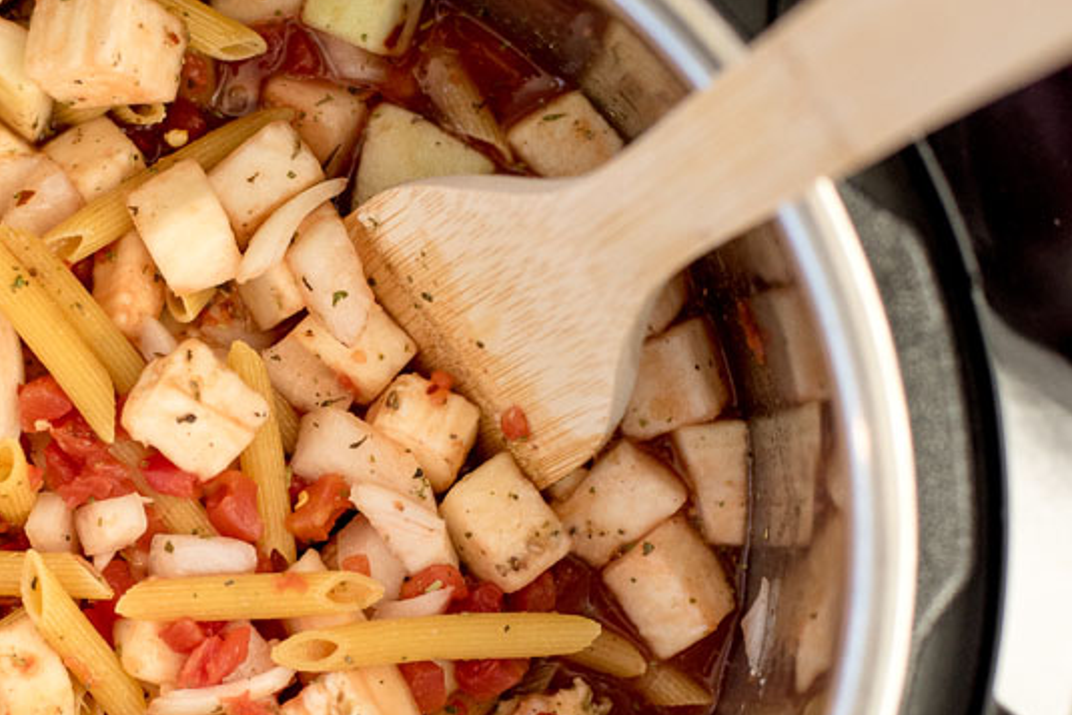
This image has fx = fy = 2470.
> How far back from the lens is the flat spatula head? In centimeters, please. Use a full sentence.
The estimated depth of the flat spatula head from the camera is 42.9 cm.
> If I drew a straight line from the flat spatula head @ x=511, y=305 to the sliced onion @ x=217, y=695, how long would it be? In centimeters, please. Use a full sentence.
The vector from the flat spatula head @ x=511, y=305 to the sliced onion @ x=217, y=695 has a length of 9.0 cm.
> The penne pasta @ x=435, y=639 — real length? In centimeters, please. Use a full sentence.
The longest visible dimension of the penne pasta @ x=435, y=639 is 5.8 cm.
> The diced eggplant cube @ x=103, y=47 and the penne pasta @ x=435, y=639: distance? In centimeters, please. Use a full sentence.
The direct distance between the diced eggplant cube @ x=103, y=47 and the penne pasta @ x=435, y=639 works out to 11.9 cm.
